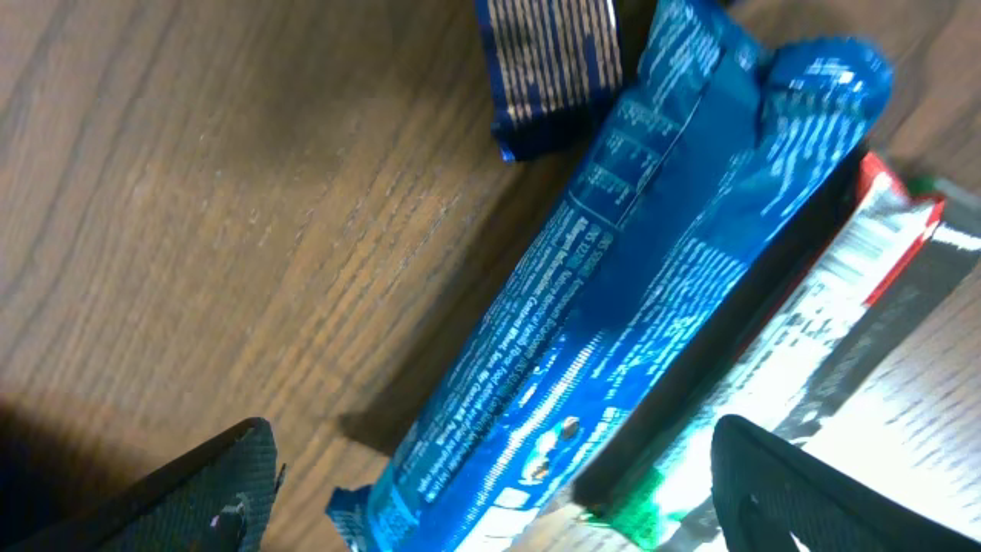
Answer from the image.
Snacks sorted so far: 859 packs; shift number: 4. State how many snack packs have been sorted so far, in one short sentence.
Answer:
859 packs have been sorted so far.
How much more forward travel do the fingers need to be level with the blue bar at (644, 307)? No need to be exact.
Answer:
Around 3 cm.
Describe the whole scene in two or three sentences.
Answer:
Several shiny wrapped items, which look like snack bars, lie on a brown wood-grain surface. A long blue one covered in small print is in the middle, with part of another blue one above it and one with white, red, green and dark areas to the right. Two dark gripper fingers reach in from the bottom of the view.
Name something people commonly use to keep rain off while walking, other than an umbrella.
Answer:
A raincoat.
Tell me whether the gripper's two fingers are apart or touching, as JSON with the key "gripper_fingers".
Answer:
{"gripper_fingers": "apart"}
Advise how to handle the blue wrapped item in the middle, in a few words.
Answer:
Grip it gently to avoid crushing it.
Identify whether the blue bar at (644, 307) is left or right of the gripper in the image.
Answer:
Right.
